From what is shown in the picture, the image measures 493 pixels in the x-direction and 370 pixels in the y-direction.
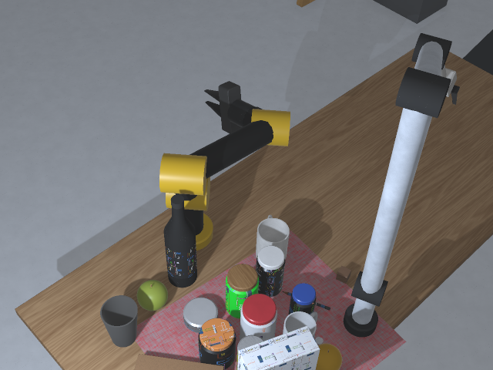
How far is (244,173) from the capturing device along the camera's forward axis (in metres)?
2.013

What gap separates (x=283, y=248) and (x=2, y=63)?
7.395ft

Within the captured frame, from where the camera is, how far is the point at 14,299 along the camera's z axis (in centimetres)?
246.5

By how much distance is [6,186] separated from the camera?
2.836 meters

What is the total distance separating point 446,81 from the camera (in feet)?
3.355

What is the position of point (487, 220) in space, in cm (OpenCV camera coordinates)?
(68.8, 10.0, 191.8)

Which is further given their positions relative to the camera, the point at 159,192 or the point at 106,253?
the point at 159,192

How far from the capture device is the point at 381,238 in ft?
4.430

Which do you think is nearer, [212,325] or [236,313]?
[212,325]

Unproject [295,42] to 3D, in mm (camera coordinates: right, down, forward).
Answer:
(261, -763, 3595)

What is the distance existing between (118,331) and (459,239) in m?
0.961

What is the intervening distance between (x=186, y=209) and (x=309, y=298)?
387 mm

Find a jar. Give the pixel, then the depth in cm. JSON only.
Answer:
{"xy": [258, 317], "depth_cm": 152.0}

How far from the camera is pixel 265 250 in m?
1.654

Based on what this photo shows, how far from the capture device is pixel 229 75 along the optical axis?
3383mm

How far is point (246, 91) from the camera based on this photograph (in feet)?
10.845

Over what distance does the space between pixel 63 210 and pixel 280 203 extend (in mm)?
1179

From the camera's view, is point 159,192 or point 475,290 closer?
point 475,290
